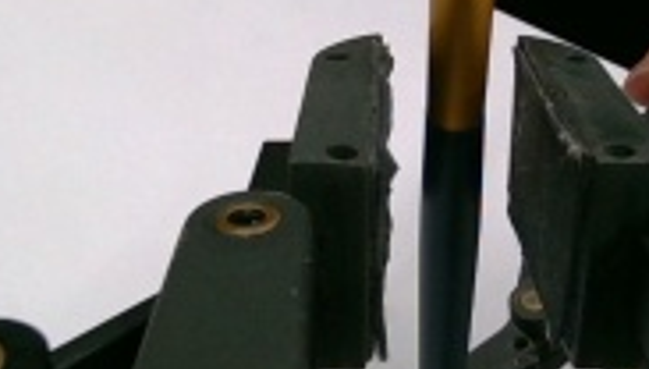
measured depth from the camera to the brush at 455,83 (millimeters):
90
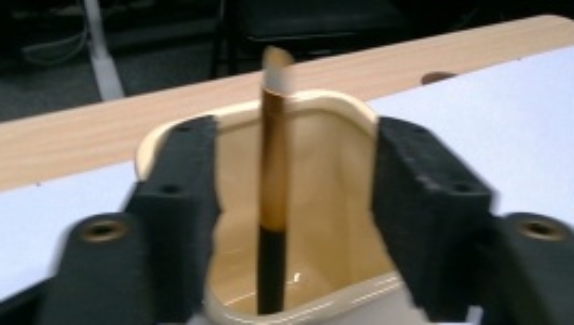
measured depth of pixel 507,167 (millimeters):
318
